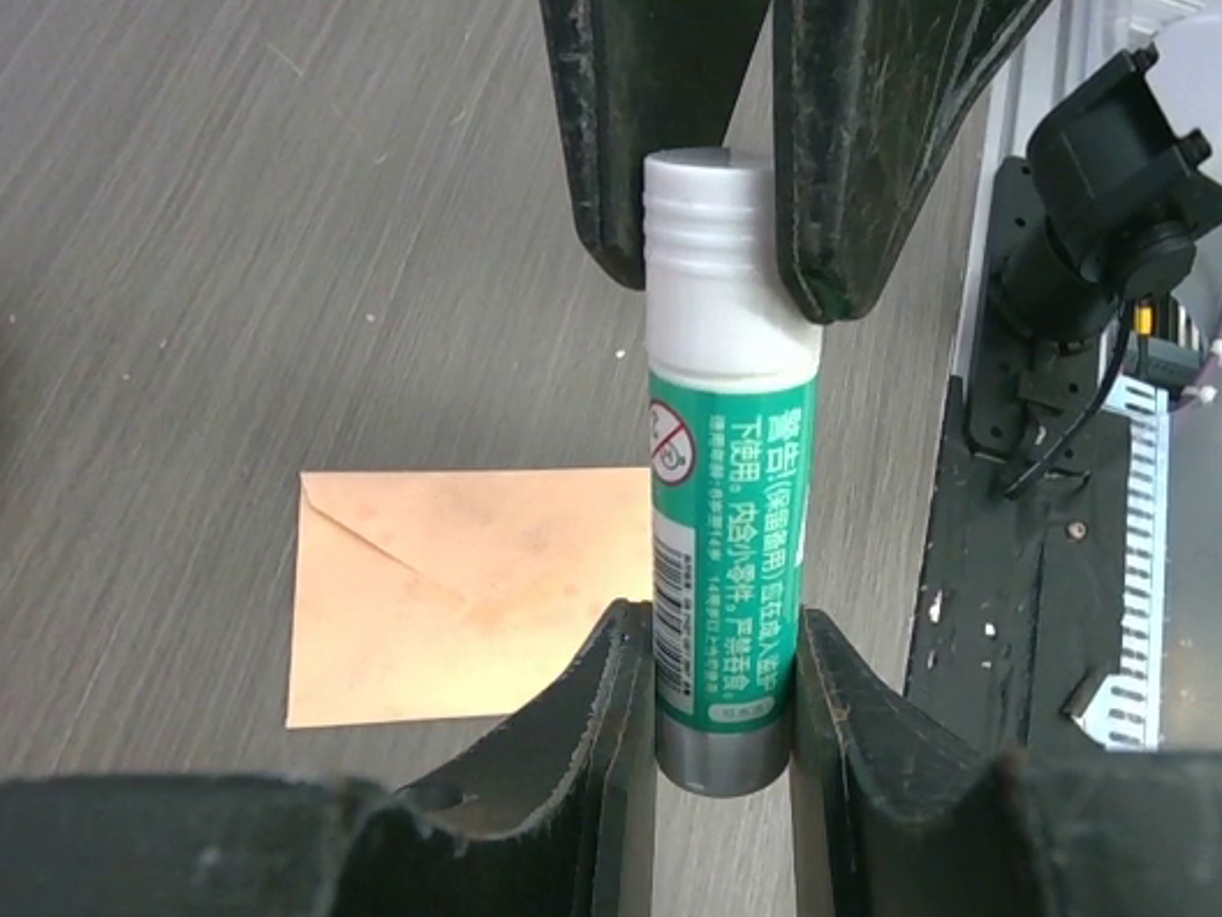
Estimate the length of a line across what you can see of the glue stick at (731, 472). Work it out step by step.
Physical size ≈ 1.8 cm
Edge pixels: (653, 472), (808, 472)
Apparent size = 808 − 653 = 155 px
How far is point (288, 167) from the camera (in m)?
0.456
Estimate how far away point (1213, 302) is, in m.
0.542
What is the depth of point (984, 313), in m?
0.495
